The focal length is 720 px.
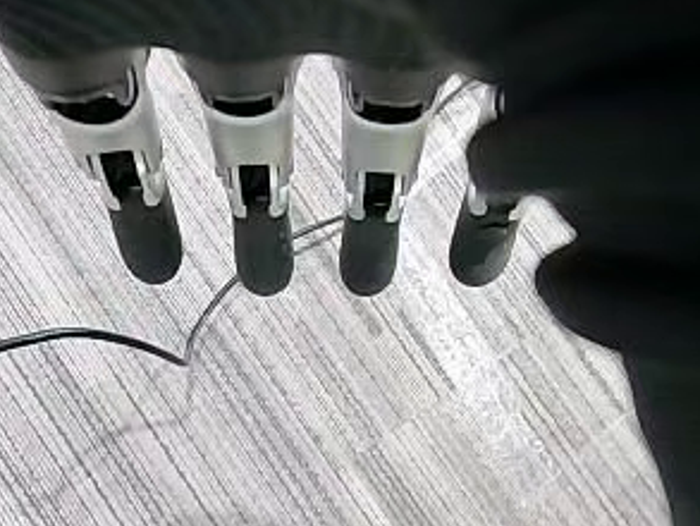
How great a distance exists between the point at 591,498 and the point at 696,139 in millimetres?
686

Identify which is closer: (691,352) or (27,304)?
(691,352)

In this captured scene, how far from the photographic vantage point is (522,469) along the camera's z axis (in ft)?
2.142

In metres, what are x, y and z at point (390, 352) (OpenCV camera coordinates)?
(0.037, 0.083, 0.661)

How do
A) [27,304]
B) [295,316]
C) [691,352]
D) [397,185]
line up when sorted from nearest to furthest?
[691,352], [397,185], [27,304], [295,316]

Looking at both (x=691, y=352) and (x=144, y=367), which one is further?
(x=144, y=367)

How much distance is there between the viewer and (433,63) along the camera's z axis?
0.110 meters

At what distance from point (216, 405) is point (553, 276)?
54.5 centimetres

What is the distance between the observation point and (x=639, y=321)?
5.7 centimetres

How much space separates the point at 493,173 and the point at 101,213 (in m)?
0.598

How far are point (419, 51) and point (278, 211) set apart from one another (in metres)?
0.097

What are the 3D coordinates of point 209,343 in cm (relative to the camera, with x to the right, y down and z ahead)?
(-12.0, 6.8, 60.9)

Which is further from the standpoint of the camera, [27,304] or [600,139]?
[27,304]

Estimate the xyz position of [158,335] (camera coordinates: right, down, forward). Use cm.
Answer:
(-16.0, 6.1, 59.7)

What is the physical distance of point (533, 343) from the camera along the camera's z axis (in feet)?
2.363

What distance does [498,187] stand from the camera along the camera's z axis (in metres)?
0.077

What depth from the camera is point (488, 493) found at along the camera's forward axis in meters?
0.631

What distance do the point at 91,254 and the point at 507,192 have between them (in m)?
0.577

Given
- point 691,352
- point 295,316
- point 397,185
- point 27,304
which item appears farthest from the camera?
point 295,316

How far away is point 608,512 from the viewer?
0.663 meters

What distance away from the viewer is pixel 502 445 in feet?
2.158

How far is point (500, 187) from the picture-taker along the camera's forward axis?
77 mm

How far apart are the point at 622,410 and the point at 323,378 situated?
0.317 m
